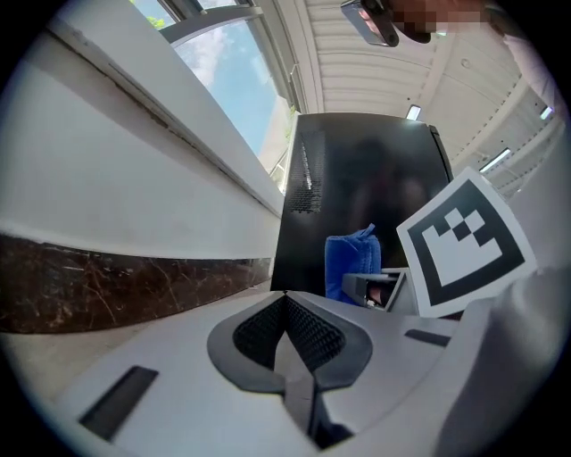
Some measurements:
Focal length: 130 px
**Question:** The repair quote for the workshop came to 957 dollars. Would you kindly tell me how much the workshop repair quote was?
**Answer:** 957 dollars

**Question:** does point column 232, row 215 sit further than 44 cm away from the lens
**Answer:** No

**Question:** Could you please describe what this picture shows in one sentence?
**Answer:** A wide-angle view from a gripper shows a large glossy black object beside a white wall, with a blue cloth, a small grey open container and a black-and-white square marker nearby.

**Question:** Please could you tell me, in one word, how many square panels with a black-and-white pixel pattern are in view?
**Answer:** One

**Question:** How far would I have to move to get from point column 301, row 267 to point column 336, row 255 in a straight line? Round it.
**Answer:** In the real scene, point column 301, row 267 and point column 336, row 255 are separated by 7 cm, point to point.

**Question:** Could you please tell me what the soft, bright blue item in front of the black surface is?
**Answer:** A blue cloth

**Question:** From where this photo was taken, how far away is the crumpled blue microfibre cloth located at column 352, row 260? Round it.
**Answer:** The distance between the lens and the crumpled blue microfibre cloth located at column 352, row 260 is 17 cm.

